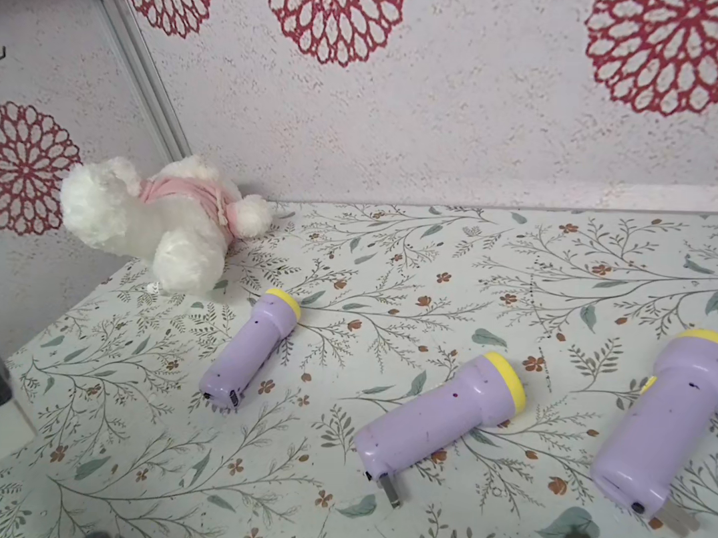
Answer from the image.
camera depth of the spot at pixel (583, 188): 55.4cm
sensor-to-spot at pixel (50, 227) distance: 66.6cm
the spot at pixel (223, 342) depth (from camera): 48.2cm
